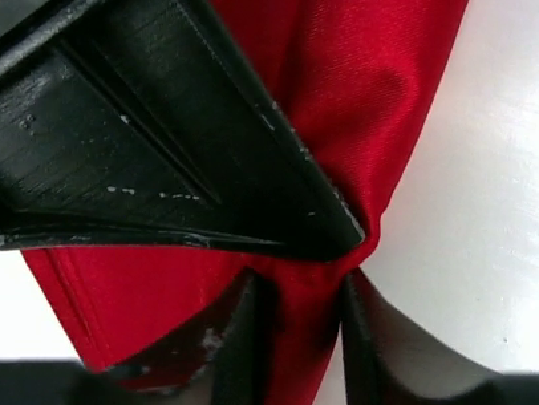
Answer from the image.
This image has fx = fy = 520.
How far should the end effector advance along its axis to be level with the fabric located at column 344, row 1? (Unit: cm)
I'd say 3.9 centimeters.
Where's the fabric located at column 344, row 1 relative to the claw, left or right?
The answer is right.
